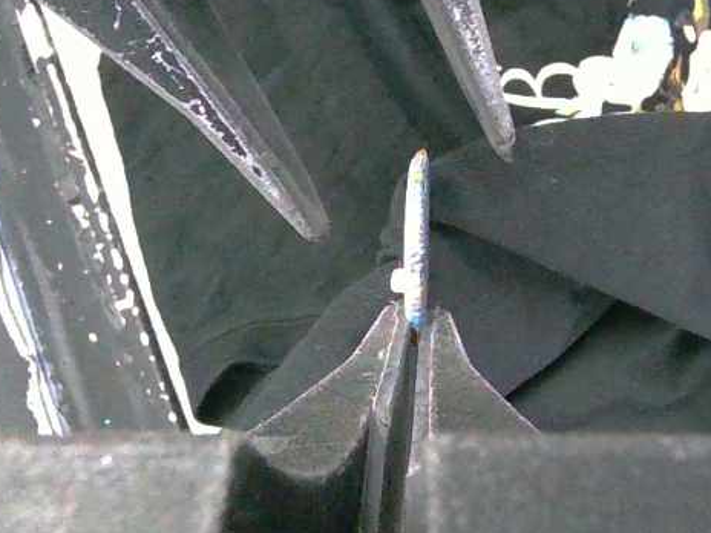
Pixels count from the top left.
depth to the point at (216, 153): 32.9 cm
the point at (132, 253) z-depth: 34.9 cm
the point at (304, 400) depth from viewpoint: 9.4 cm
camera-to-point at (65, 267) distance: 36.2 cm
